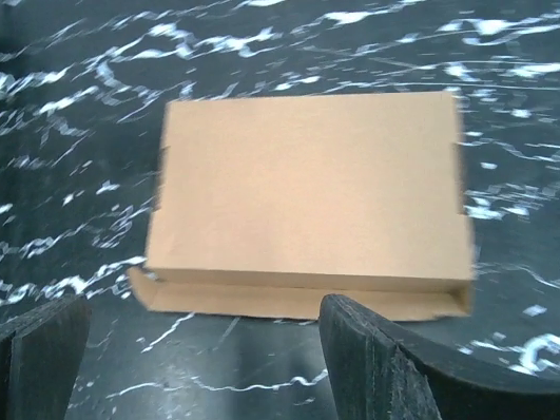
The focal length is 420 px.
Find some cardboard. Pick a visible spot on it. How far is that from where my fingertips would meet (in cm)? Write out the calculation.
Where the fingertips would meet: at (200, 304), depth ~ 14.9 cm
Cardboard: at (293, 201), depth ~ 27.0 cm
Ahead = object depth - fingertip depth = 27.0 - 14.9 = 12.1 cm
Right of the fingertips ~ 5.4 cm
Down from the fingertips ~ -5.3 cm
Distance = sqrt(ahead**2 + right**2 + down**2) = sqrt(12.1**2 + 5.4**2 + (-5.3)**2) = 14.3 cm
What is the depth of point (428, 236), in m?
0.249
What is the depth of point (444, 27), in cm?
32.8
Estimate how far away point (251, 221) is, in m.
0.271
